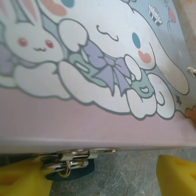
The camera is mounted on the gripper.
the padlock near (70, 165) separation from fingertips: 3 cm
